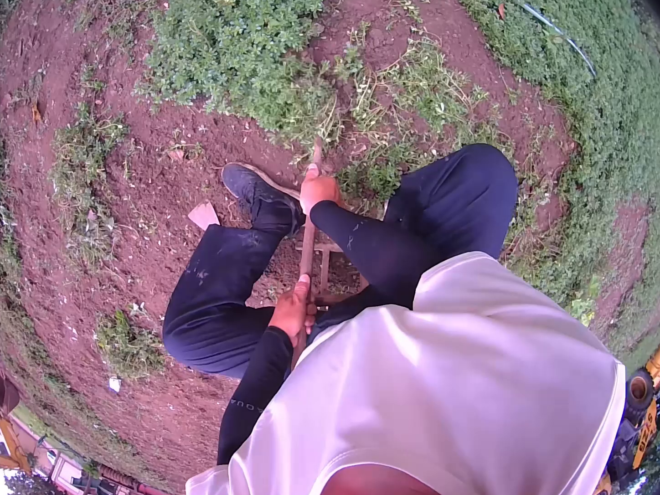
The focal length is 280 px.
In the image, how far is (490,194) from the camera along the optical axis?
34.0 centimetres

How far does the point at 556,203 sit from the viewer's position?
2.708 feet

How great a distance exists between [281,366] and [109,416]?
3.138 metres

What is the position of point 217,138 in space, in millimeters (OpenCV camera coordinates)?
(-295, -296, 668)

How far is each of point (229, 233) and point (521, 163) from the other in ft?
3.000

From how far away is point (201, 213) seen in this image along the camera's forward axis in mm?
758

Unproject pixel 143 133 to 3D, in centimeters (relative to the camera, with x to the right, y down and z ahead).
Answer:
(-53.9, -34.5, 64.0)

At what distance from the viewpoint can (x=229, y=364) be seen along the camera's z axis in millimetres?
503

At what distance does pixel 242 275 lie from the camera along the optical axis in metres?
0.554

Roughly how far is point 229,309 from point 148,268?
604 millimetres

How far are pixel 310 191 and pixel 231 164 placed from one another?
28.8 centimetres

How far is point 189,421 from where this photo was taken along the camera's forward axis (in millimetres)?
1566

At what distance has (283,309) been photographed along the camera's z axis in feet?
1.540

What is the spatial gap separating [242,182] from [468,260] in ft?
1.848

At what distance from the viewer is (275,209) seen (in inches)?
25.77

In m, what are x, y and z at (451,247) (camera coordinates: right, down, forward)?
(0.176, 0.000, 0.376)

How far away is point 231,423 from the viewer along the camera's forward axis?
358 mm

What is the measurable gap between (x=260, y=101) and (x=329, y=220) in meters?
0.338
